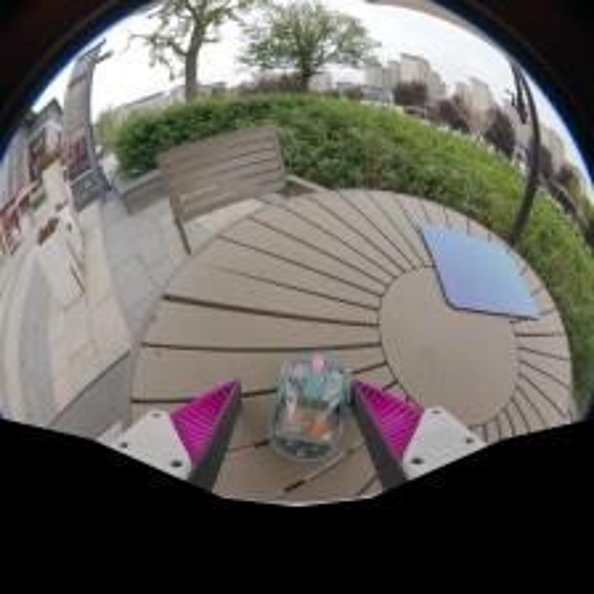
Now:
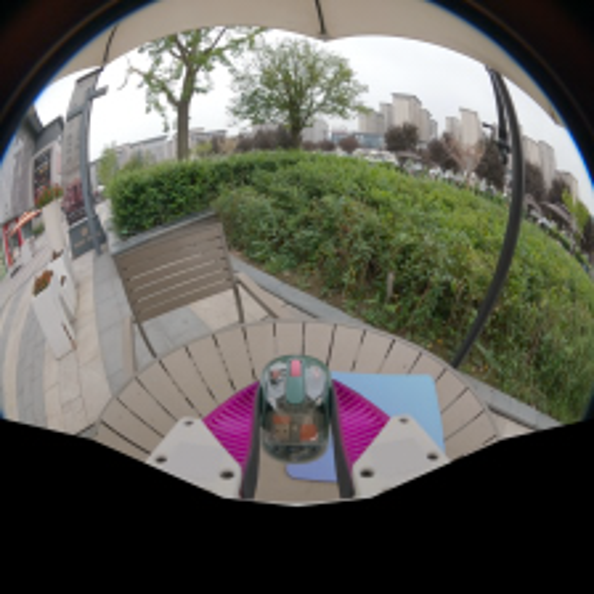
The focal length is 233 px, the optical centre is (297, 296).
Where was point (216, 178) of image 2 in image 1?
[229, 116]
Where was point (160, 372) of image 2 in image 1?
[254, 226]
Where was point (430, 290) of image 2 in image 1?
hidden
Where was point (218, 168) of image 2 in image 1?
[232, 106]
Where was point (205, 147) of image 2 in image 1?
[213, 91]
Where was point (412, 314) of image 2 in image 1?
hidden
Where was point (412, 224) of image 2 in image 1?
[437, 160]
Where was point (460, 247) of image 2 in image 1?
[482, 186]
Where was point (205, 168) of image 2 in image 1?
[219, 106]
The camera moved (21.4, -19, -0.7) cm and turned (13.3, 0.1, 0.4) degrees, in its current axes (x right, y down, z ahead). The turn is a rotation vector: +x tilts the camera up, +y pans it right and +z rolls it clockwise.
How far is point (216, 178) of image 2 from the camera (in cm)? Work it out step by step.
In image 1: (229, 116)
Lens distortion: too large to triangulate
Depth ~ 299.8 cm
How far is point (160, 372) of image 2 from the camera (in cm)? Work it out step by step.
In image 1: (254, 226)
Lens distortion: too large to triangulate
Depth ~ 41.0 cm
